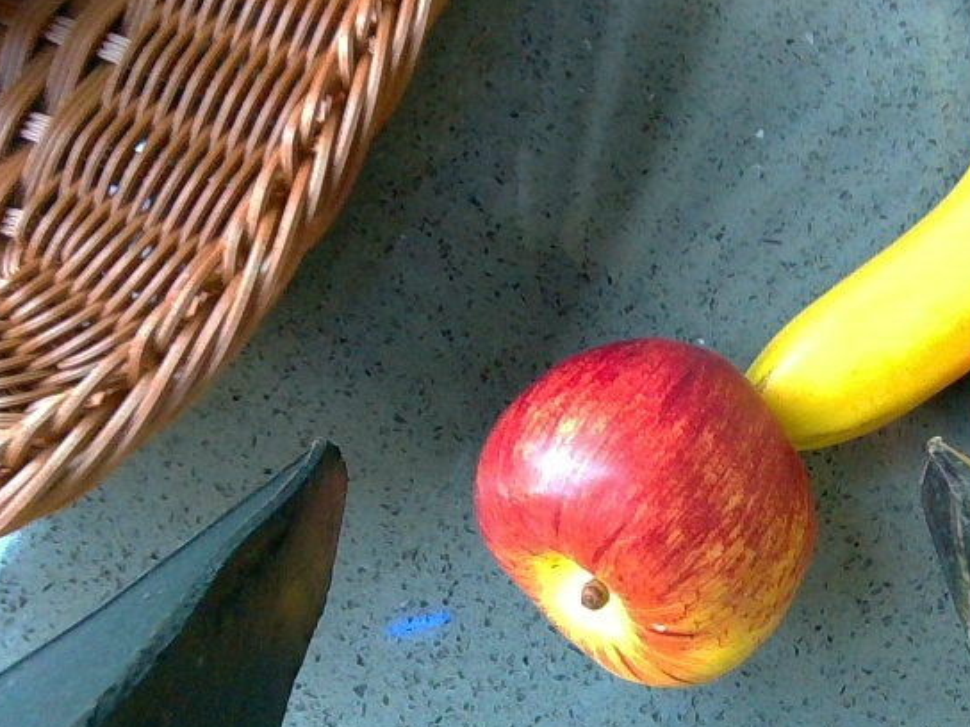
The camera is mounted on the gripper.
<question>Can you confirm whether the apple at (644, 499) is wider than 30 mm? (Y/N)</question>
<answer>Y</answer>
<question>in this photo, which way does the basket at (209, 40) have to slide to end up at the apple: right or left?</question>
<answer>right</answer>
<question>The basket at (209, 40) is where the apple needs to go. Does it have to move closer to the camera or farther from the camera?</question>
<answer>farther</answer>
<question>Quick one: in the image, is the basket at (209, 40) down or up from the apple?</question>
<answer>up</answer>
